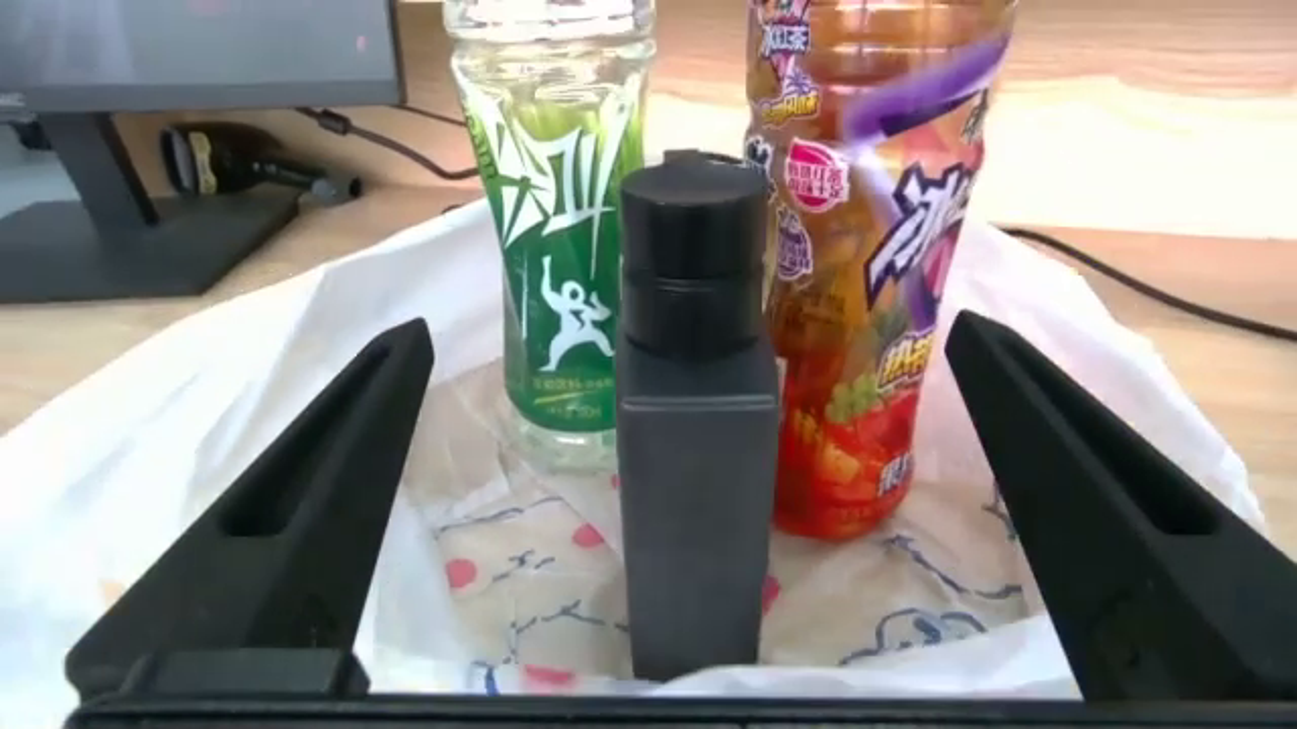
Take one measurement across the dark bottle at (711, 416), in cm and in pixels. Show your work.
True size ≈ 3.1 cm
Opposite edges: (617, 416), (777, 416)
Apparent size = 777 − 617 = 160 px
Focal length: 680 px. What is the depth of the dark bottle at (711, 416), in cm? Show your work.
Distance from the camera = focal length × true size ÷ apparent size = 680 × 3.1 ÷ 160 = 13.2 cm
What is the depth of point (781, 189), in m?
0.179
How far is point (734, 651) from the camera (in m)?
0.168
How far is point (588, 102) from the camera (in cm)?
20.1
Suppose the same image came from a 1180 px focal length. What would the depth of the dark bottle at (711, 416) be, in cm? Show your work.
Distance from the camera = focal length × true size ÷ apparent size = 1180 × 3.1 ÷ 160 = 22.9 cm
